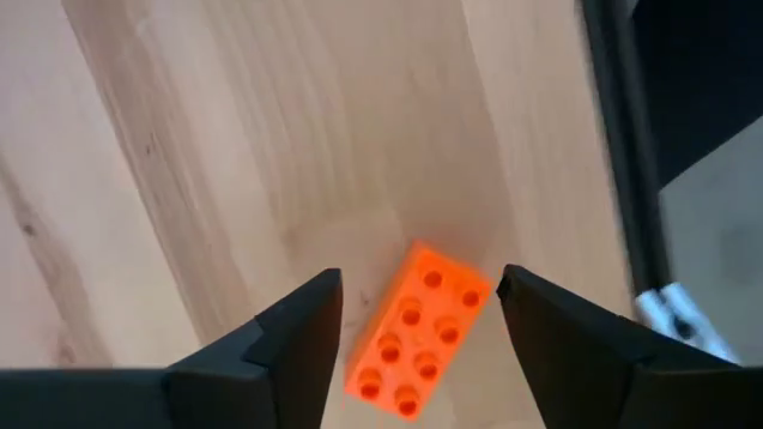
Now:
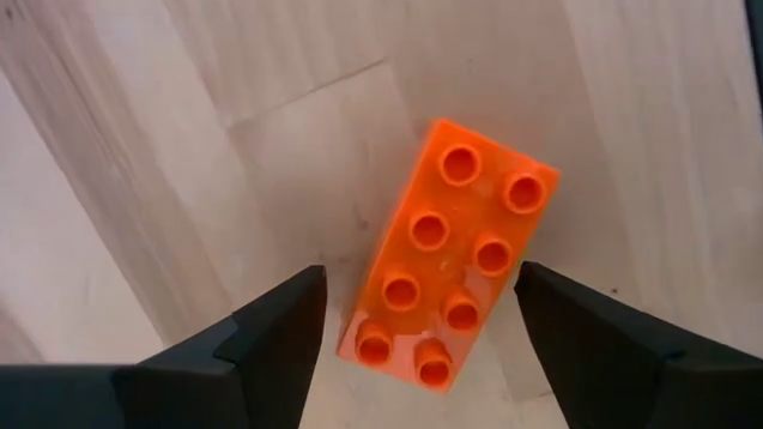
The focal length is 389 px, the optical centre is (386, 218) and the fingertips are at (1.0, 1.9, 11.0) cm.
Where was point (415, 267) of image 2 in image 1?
[401, 339]
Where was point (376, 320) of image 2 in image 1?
[373, 370]
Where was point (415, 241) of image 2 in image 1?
[402, 322]
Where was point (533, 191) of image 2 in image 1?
[475, 297]
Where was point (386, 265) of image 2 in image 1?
[383, 336]
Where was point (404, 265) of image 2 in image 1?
[394, 337]
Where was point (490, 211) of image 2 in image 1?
[450, 308]
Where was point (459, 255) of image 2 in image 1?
[429, 334]
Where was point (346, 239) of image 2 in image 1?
[353, 310]
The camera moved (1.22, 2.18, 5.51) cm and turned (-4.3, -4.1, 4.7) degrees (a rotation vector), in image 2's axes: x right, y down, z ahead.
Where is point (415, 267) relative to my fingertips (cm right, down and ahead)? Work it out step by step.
In image 1: (401, 339)
Lens distortion: small
With the camera's turn undone = (401, 339) rotated by (4.3, 4.1, -4.7) degrees = (437, 306)
Shift in y = 306 - 267 = 39 px
Pixels from centre = 306 - 218 = 88 px
Depth = (focal length * move down - pixels from centre * move ahead) / shift = (389 * 2.18 - 88 * 5.51) / 39 = (848.02 - 484.88) / 39 = 363.14 / 39 = 9.3 cm
Right of the camera = (x - centre x) * depth / focal length = (415 - 386) * 9.3 / 389 = 0.7 cm
Down from the camera = (y - centre y) * depth / focal length = (267 - 218) * 9.3 / 389 = 1.2 cm
From the fingertips = (right, down, depth) - fingertips = (0.7, 1.2, 9.3) - (1.0, 1.9, 11.0) = (-0.3, -0.7, -1.7) cm
If I closed now, would that point be between the fingertips? maybe
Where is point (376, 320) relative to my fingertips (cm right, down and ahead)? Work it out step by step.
In image 1: (373, 370)
Lens distortion: small
With the camera's turn undone = (373, 370) rotated by (4.3, 4.1, -4.7) degrees = (412, 337)
Shift in x = 412 - 376 = 36 px
Pixels from centre = 412 - 386 = 26 px
Depth = (focal length * move right - pixels from centre * move ahead) / shift = (389 * 1.22 - 26 * 5.51) / 36 = (474.58 - 143.26) / 36 = 331.32 / 36 = 9.2 cm
Right of the camera = (x - centre x) * depth / focal length = (376 - 386) * 9.2 / 389 = -0.2 cm
Down from the camera = (y - centre y) * depth / focal length = (320 - 218) * 9.2 / 389 = 2.4 cm
From the fingertips = (right, down, depth) - fingertips = (-0.2, 2.4, 9.2) - (1.0, 1.9, 11.0) = (-1.2, 0.5, -1.8) cm
If I closed now, would that point be between the fingertips? yes
